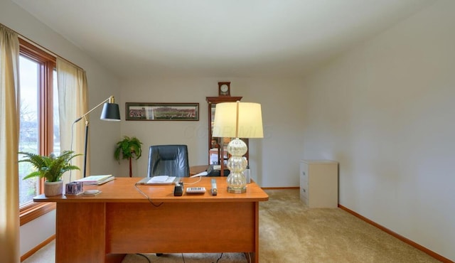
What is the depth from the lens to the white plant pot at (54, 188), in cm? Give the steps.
Edge pixels: (44, 188), (62, 188)
Physical size across the view ≈ 13.4 cm
Apparent size = 62 − 44 = 18 px
Focal length ≈ 200 px
Distance from the camera = focal length × physical size / apparent size = 200 × 13.4 / 18 = 148.9 cm
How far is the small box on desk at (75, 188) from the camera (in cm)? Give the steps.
Edge pixels: (65, 188), (83, 188)
Physical size across the view ≈ 13.3 cm
Apparent size = 83 − 65 = 18 px
Distance from the camera = focal length × physical size / apparent size = 200 × 13.3 / 18 = 147.8 cm
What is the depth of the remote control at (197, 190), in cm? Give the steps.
Edge pixels: (185, 190), (206, 190)
Physical size across the view ≈ 15.2 cm
Apparent size = 206 − 185 = 21 px
Distance from the camera = focal length × physical size / apparent size = 200 × 15.2 / 21 = 144.8 cm
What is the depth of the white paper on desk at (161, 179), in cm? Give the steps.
Edge pixels: (148, 179), (175, 179)
Physical size across the view ≈ 24.4 cm
Apparent size = 175 − 148 = 27 px
Distance from the camera = focal length × physical size / apparent size = 200 × 24.4 / 27 = 180.7 cm
